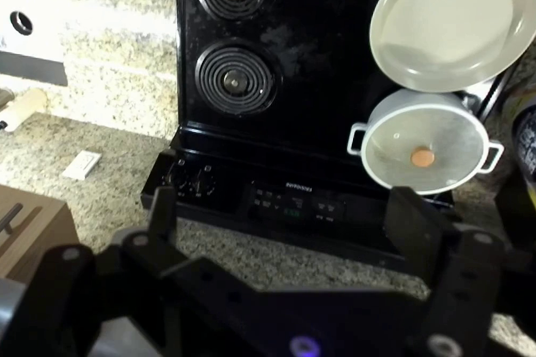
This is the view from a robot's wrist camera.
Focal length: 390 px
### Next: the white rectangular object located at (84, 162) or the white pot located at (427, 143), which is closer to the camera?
The white pot.

